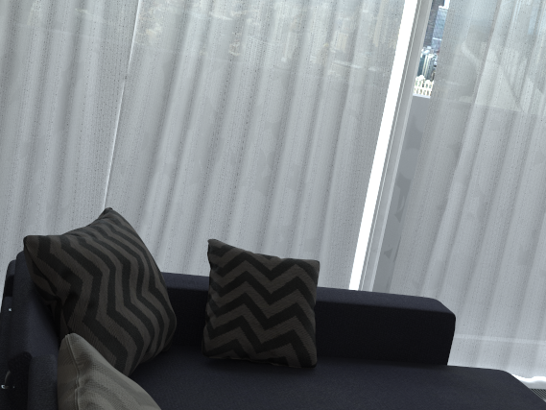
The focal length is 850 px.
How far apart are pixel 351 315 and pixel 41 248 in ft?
4.04

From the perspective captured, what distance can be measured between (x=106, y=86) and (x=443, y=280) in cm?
172

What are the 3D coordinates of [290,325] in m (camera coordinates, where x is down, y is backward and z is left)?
(0.40, -2.86, -0.06)

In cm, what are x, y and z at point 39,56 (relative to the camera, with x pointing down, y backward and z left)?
(-57, -323, 89)

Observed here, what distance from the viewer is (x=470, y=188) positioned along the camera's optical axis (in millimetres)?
3838

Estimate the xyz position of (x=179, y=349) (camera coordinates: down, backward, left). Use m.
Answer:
(0.49, -2.91, 0.31)

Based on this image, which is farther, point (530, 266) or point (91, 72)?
point (530, 266)

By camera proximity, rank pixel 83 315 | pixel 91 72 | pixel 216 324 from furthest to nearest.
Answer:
pixel 91 72, pixel 216 324, pixel 83 315

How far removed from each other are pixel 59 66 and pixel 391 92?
1435 mm

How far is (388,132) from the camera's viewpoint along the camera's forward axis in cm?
379

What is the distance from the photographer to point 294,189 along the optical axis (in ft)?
11.9

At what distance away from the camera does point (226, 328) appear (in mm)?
2796

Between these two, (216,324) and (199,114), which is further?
(199,114)

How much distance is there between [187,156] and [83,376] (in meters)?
1.87

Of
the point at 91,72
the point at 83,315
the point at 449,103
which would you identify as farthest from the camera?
the point at 449,103

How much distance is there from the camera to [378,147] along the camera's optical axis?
380cm

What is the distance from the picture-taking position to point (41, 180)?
338 centimetres

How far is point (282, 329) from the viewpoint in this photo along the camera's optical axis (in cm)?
284

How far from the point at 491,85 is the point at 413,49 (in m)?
0.38

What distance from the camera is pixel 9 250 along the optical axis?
3.39 m

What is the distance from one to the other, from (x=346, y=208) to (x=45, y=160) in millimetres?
1284

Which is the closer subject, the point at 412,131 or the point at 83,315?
the point at 83,315

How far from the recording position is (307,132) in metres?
3.57
